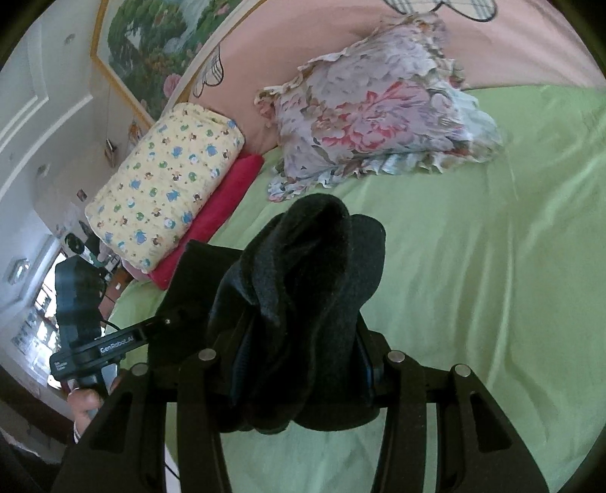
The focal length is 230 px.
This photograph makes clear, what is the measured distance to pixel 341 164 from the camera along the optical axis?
396mm

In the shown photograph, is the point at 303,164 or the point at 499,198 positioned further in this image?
the point at 303,164

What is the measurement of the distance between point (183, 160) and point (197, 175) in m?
0.068

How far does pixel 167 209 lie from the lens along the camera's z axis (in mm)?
525

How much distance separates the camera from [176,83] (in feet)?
2.650

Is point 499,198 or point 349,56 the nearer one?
point 499,198

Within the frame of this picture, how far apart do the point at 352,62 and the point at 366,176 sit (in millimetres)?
204

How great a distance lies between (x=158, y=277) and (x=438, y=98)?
2.347 feet

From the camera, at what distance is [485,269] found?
0.169 m

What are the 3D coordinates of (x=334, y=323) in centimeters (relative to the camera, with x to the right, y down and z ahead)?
(1.3, 3.1, 9.1)

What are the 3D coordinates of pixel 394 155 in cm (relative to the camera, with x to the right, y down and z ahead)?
(14.4, -14.4, 33.0)

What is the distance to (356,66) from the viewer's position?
29.3 cm

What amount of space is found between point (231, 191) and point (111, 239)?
0.358 metres

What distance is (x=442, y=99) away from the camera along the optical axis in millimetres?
247

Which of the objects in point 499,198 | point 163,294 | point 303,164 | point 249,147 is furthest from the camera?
point 249,147

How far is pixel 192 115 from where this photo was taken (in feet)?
1.945

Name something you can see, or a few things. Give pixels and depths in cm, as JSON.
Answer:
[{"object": "pants", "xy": [303, 273], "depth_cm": 10.1}]

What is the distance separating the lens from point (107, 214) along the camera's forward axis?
0.475 metres
